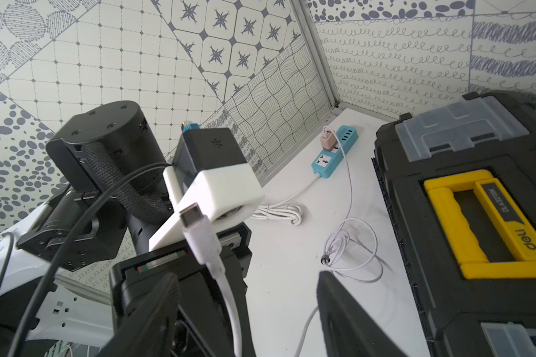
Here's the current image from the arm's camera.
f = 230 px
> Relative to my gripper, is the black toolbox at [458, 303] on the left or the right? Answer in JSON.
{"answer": "right"}
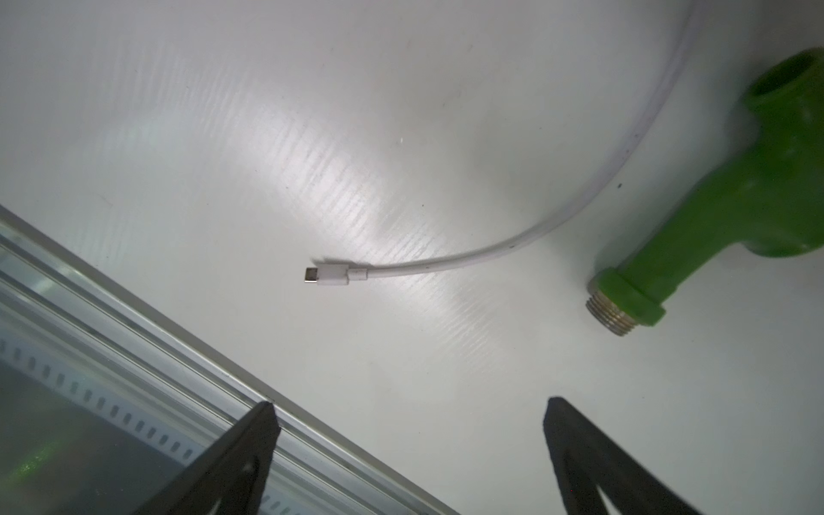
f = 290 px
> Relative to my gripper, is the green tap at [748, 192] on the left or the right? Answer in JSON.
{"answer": "right"}
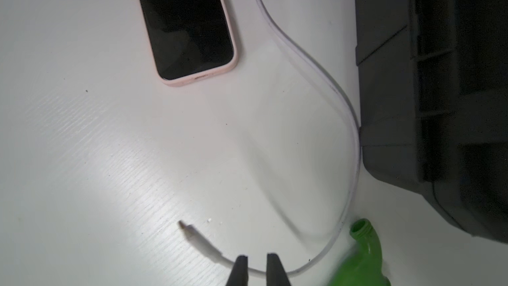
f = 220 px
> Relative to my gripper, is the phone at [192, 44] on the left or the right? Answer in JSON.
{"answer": "left"}
